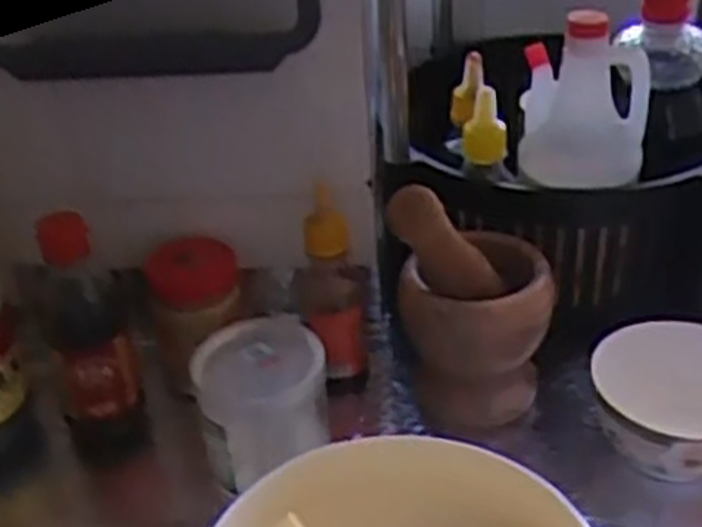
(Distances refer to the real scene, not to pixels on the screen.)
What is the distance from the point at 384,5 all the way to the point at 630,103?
0.592ft

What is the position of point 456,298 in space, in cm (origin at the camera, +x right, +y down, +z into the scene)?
(6.7, 2.2, 62.7)

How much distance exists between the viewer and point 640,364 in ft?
2.122

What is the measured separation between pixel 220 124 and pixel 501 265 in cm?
20.3

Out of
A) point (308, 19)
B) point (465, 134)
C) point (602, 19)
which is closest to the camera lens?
point (308, 19)

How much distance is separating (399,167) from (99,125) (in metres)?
0.206

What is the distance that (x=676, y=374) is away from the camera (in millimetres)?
653

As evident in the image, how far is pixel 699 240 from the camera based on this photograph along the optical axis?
27.82 inches

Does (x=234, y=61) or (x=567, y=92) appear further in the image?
(x=567, y=92)

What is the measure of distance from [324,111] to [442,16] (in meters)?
0.217

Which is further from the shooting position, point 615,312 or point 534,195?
point 615,312

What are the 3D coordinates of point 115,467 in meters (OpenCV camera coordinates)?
(-0.170, 0.147, 0.714)

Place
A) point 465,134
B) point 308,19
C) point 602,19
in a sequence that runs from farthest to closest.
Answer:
point 465,134 → point 602,19 → point 308,19

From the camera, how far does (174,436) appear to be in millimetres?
725

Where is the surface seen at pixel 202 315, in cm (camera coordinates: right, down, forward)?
(-10.5, 3.7, 69.8)

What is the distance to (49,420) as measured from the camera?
72.9 centimetres

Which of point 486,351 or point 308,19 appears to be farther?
point 486,351

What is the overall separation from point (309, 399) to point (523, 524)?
0.156 m

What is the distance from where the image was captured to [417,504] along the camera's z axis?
0.546 meters

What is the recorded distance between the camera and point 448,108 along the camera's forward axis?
0.746m

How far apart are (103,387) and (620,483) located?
350 mm

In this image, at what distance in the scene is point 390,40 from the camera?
0.650 metres

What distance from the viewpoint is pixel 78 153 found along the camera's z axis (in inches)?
26.21
